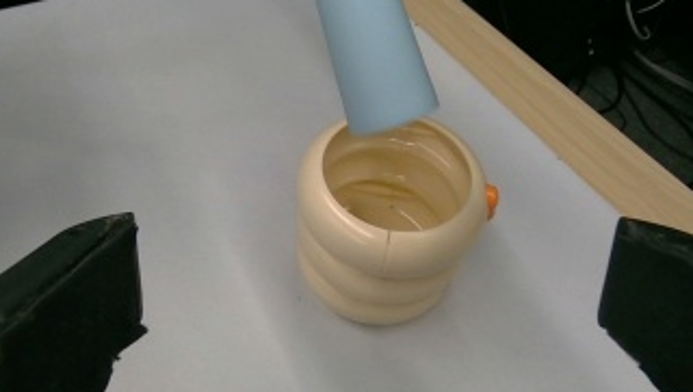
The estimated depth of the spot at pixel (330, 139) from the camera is 252 mm.
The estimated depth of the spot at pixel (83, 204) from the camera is 330 mm.
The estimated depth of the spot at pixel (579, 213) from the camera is 362 mm.
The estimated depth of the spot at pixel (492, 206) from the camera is 249 mm.
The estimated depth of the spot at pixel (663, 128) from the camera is 1442 mm.
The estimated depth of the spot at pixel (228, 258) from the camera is 315 mm.
